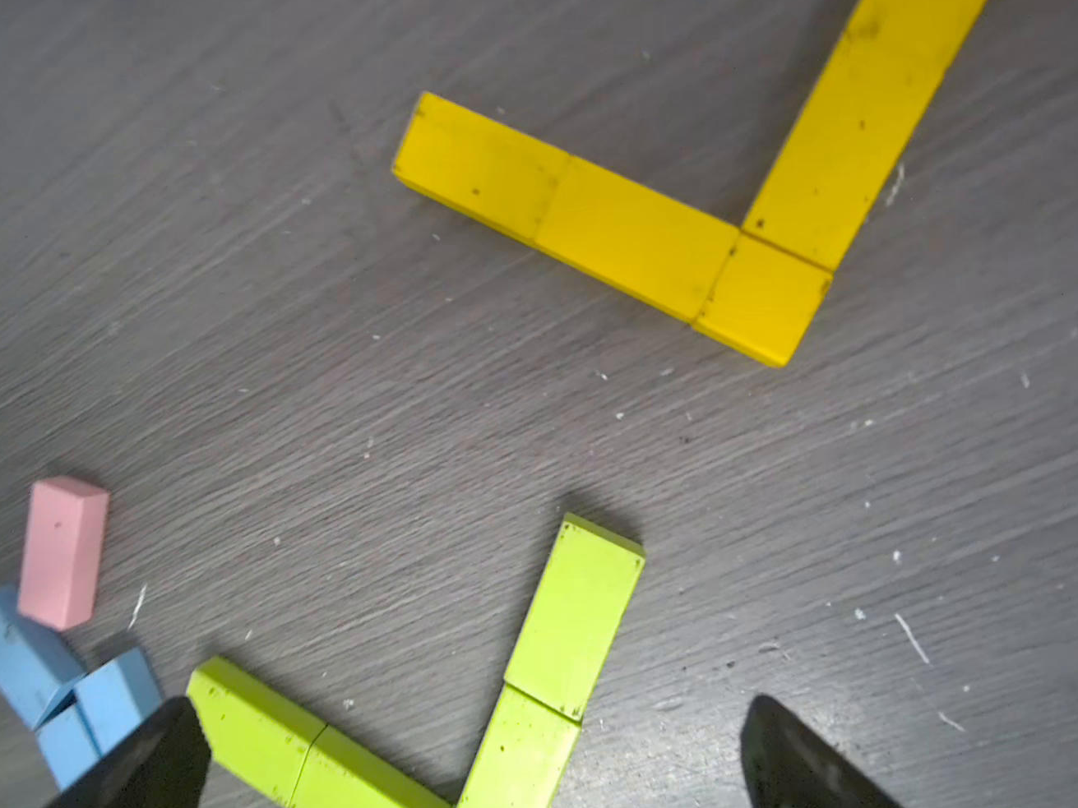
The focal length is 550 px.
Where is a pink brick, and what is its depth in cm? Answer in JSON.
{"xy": [67, 517], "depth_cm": 25.6}
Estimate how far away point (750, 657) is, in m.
0.193
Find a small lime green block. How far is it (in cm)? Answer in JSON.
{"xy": [258, 729], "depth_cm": 23.2}
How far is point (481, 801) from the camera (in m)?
0.206
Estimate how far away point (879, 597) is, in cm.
18.2
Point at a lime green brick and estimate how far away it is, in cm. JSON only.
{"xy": [527, 746], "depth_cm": 20.1}
